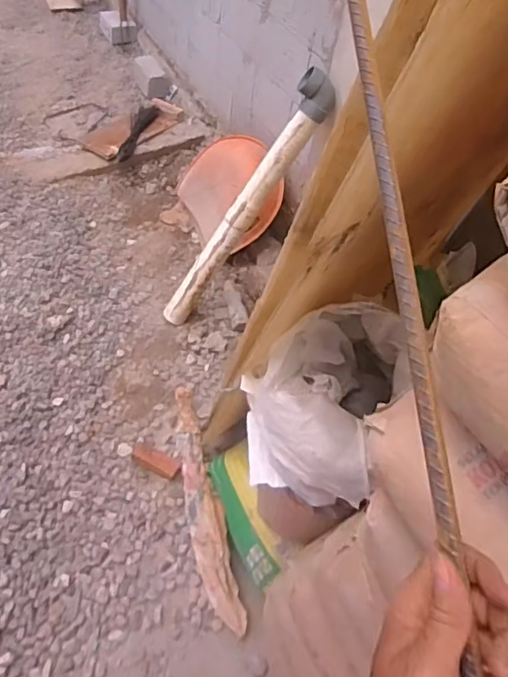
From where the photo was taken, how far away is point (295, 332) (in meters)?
0.924

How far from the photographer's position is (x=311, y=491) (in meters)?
0.923

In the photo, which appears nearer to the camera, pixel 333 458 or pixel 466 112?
pixel 466 112

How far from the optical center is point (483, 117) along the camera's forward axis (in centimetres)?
59.7

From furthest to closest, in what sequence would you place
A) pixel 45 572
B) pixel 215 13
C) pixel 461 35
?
1. pixel 215 13
2. pixel 45 572
3. pixel 461 35

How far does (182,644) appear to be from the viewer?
1391 millimetres

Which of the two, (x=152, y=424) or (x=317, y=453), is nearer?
(x=317, y=453)

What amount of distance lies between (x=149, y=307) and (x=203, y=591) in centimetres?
84.9

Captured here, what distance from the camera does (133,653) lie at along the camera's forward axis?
1.373 metres

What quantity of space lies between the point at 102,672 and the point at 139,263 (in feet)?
3.806

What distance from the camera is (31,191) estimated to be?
6.858 ft

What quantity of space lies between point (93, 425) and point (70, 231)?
2.547 feet

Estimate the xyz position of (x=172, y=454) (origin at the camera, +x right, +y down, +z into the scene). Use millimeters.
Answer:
(-222, 280, 1608)

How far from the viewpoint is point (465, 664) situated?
0.365 meters

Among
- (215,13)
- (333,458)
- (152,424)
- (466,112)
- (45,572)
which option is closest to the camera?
(466,112)

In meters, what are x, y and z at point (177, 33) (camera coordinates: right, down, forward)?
(-0.384, -1.502, 2.377)

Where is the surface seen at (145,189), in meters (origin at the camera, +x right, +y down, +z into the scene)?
(-0.481, -0.675, 2.304)

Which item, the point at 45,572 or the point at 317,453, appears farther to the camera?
the point at 45,572

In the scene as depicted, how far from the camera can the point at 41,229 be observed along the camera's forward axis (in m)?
1.911

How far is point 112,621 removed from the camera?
1.401 meters

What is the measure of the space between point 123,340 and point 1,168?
105.8 cm

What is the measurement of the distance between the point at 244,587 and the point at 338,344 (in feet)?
2.340

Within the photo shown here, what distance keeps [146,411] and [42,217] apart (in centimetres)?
85.4
